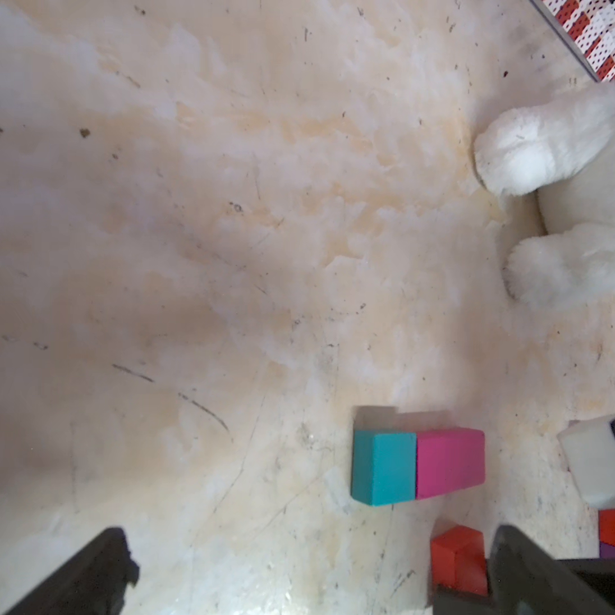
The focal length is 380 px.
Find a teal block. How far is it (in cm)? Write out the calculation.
Position in the image: (385, 452)
Opposite edges: (352, 467), (416, 470)
Span in pixels = sqrt((416 - 352)**2 + (470 - 467)**2) = 64 px
Physical span ~ 3.1 cm
Distance = focal length * physical span / span in pixels = 380 * 3.1 / 64 = 18.4 cm
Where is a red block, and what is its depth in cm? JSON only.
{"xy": [460, 571], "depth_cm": 20.1}
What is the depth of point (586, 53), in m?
0.451
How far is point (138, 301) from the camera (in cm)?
13.0
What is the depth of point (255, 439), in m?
0.152
